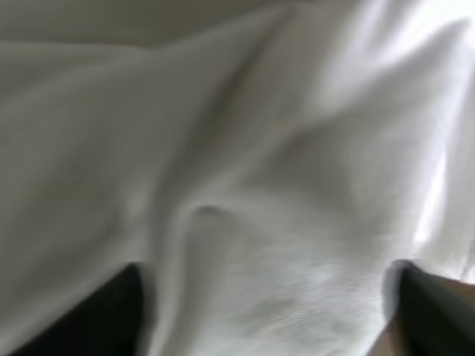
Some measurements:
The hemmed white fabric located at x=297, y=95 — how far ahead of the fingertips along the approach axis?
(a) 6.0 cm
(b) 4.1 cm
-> (a) 6.0 cm
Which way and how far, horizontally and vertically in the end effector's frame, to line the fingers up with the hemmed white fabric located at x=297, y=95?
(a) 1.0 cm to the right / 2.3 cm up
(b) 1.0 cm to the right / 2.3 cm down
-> (a) 1.0 cm to the right / 2.3 cm up
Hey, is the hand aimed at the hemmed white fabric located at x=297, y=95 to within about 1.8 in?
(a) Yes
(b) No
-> (a) Yes
